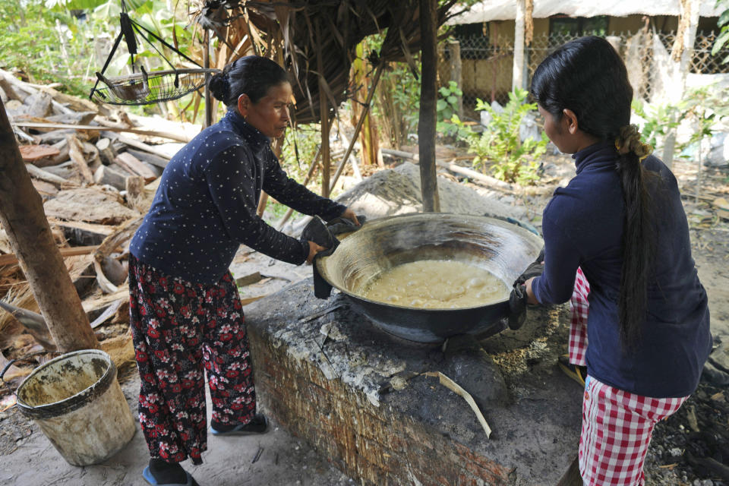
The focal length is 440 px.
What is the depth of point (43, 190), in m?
4.977
